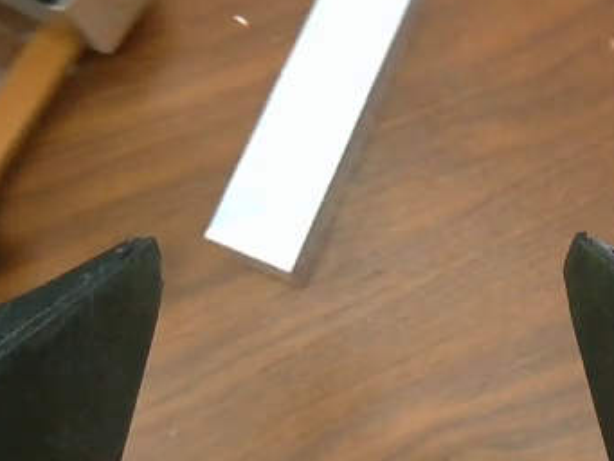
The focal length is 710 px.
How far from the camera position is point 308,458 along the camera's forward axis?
30.1cm

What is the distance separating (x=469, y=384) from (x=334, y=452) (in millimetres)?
63

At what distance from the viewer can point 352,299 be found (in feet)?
1.025

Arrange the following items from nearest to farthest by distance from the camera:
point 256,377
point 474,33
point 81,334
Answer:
point 81,334
point 256,377
point 474,33

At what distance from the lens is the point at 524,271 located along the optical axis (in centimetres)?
30.8

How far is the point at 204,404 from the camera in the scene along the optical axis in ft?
1.015

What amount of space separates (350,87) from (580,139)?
11.5 cm

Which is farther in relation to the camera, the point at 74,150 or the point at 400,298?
the point at 74,150

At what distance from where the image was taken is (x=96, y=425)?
123 millimetres

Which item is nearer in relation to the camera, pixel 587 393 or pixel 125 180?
pixel 587 393

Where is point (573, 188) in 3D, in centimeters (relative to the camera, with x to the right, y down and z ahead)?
(12.1, -1.9, 31.3)

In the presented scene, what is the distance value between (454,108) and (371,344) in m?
0.115

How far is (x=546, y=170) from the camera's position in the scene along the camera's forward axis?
316 millimetres

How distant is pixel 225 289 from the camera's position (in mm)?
319

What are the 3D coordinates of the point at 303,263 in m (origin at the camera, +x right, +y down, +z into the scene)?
(-0.001, 0.013, 0.294)

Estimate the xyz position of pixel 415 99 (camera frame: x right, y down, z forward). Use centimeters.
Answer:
(5.1, -6.2, 32.9)

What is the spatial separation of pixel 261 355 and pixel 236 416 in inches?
1.05

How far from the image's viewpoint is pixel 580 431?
0.957ft

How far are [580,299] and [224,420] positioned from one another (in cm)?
20.2

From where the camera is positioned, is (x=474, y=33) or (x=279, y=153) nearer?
(x=279, y=153)

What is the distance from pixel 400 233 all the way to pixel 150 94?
137 millimetres

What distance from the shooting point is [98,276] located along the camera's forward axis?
124 millimetres

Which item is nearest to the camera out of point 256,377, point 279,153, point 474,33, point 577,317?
point 577,317
